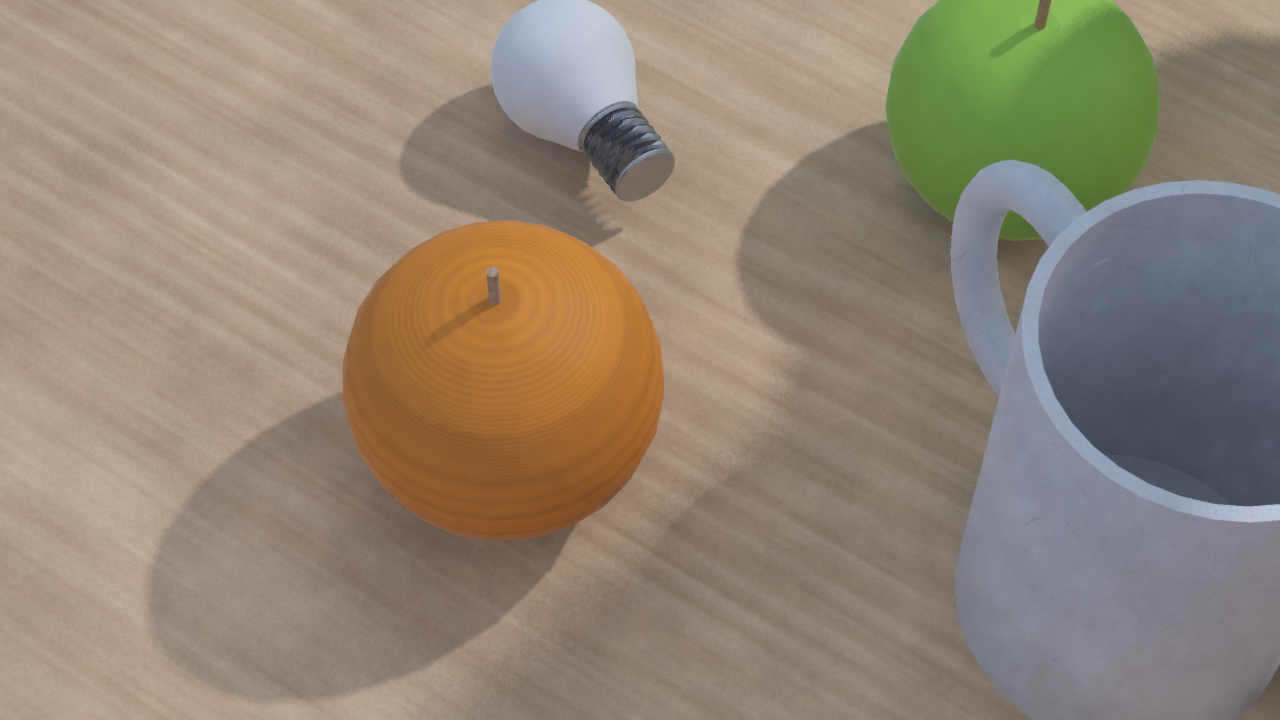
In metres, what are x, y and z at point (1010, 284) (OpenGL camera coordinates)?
(0.087, 0.018, -0.535)

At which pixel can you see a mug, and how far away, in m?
(1161, 400), 0.485 m

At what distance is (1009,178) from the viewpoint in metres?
0.445

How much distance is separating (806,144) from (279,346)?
13.7 centimetres

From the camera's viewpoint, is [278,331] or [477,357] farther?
[278,331]

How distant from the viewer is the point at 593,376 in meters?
0.458

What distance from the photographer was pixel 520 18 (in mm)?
537

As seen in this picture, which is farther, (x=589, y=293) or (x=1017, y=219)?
(x=1017, y=219)

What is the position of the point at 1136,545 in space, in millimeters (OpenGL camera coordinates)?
(88, -33, -402)

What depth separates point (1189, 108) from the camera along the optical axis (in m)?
0.562

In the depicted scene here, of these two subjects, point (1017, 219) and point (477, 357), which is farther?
point (1017, 219)

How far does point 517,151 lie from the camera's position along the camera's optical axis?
556 mm

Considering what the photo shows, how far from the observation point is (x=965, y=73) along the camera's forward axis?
501 millimetres

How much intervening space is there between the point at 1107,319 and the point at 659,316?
116 millimetres

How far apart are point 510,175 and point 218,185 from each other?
0.232ft

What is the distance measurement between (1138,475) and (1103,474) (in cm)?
11.7

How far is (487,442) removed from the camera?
453 millimetres

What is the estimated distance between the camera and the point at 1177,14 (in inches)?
22.74
